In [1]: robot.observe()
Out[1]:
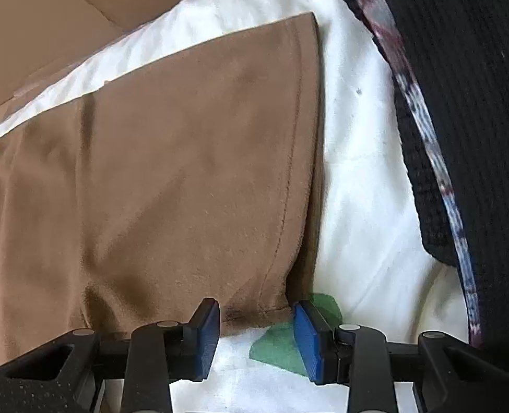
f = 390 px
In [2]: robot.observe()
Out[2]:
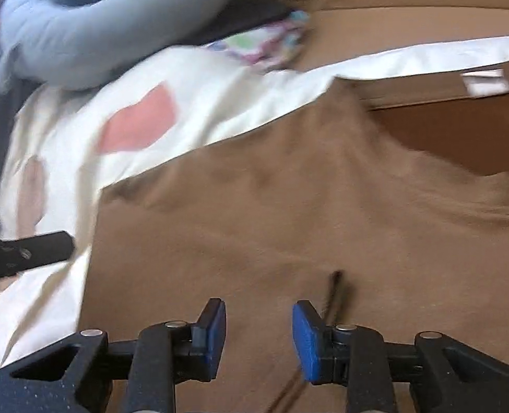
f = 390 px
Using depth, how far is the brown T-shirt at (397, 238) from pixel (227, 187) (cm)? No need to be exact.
12
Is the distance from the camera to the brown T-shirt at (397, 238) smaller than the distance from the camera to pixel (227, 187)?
yep
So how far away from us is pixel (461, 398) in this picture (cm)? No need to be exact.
6
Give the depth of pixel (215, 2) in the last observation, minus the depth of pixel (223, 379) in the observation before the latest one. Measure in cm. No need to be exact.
20
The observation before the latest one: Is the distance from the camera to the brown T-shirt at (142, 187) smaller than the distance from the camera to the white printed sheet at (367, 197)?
nope
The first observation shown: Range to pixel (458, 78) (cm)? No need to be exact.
9
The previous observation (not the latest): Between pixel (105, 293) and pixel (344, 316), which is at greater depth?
pixel (105, 293)
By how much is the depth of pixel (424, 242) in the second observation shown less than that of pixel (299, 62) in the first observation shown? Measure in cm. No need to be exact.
5
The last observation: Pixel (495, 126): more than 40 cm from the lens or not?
nope
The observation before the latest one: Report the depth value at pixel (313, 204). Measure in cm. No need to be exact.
19
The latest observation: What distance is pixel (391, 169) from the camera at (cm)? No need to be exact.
21
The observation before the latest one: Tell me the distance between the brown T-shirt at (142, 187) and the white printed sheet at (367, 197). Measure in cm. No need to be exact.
14
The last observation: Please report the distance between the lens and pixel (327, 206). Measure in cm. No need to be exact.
22
